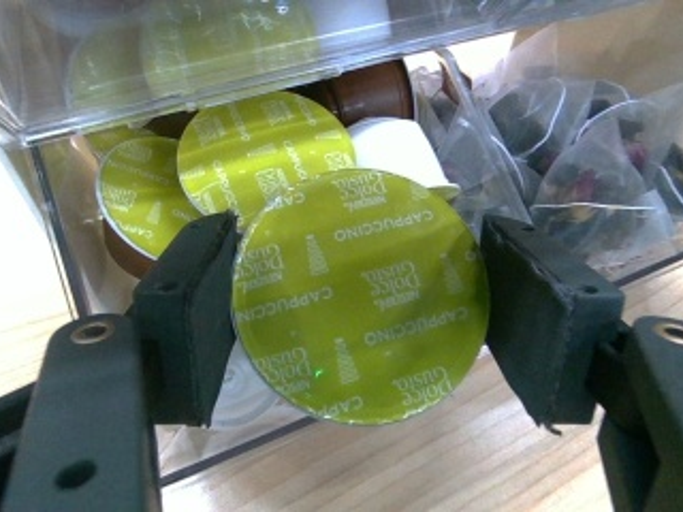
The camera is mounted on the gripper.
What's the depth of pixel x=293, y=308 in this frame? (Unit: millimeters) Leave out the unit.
84
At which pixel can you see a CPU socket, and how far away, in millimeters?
Not in view.
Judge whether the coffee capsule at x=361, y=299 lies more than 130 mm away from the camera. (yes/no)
No.
